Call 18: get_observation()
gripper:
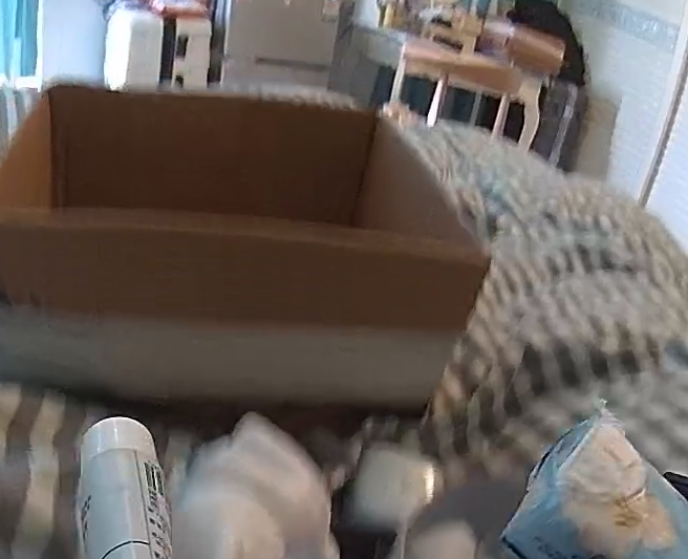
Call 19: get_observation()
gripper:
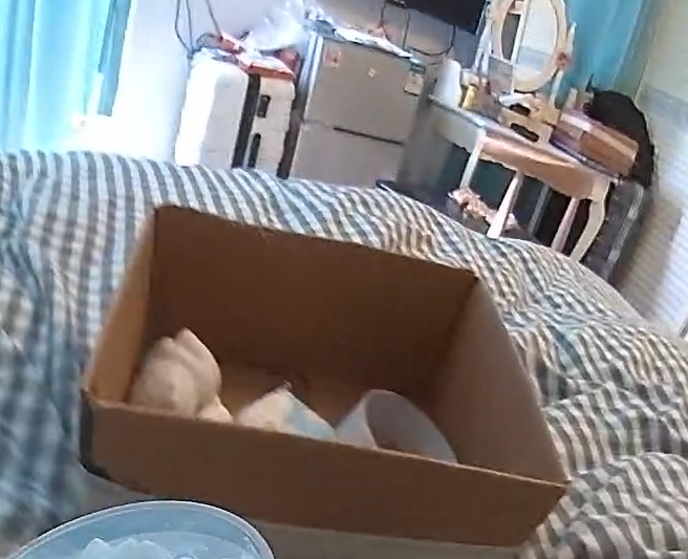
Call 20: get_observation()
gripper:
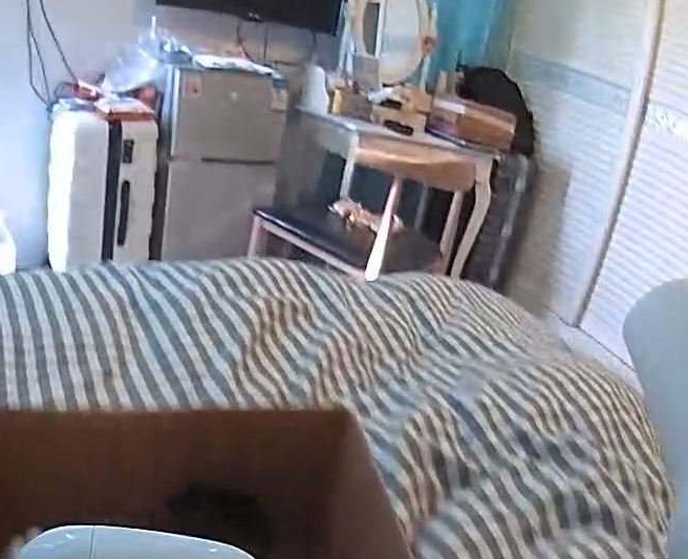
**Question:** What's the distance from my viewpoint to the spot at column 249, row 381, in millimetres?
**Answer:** Depth: 554mm.

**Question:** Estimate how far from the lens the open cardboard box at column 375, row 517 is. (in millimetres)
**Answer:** Roughly 328mm from the viewpoint.

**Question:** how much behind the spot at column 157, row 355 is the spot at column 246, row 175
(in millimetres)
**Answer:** About 1598mm.

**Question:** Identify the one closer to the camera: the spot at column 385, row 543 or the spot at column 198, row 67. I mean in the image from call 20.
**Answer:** Going with the spot at column 385, row 543.

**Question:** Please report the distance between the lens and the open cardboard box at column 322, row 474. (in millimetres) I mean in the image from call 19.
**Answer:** It's about 250mm away.

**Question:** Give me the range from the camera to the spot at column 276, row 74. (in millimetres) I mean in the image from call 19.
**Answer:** It's roughly 1982mm from the lens.

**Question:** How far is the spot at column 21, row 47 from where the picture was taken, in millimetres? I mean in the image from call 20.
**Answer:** About 1936mm.

